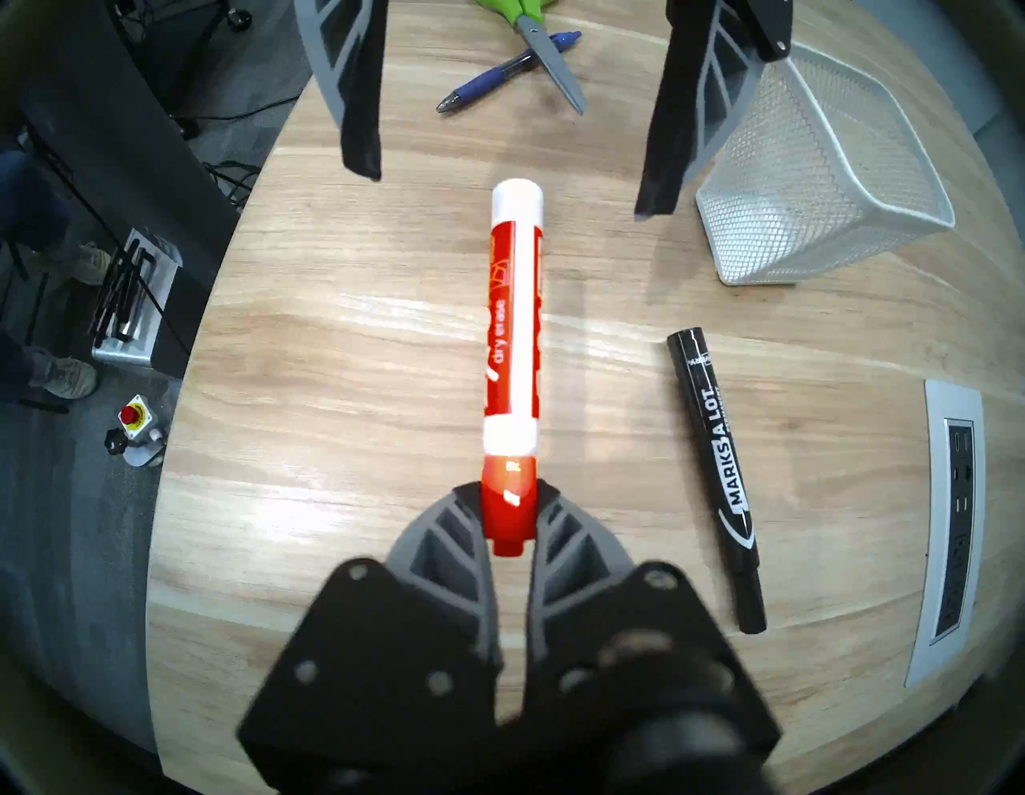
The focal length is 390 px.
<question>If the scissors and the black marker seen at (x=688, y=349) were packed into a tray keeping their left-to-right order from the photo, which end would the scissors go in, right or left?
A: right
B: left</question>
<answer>B</answer>
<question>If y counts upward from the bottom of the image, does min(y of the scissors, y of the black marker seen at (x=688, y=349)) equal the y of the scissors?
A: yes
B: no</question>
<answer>B</answer>
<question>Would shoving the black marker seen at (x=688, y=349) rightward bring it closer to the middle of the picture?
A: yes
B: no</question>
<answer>B</answer>
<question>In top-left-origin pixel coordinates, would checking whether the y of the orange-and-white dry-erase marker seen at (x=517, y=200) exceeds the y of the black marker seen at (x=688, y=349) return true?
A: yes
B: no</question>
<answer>B</answer>
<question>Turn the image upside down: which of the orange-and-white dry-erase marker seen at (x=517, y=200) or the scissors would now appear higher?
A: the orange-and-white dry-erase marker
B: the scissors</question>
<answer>A</answer>
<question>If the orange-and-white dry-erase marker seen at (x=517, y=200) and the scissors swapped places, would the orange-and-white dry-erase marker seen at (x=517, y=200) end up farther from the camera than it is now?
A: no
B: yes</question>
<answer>B</answer>
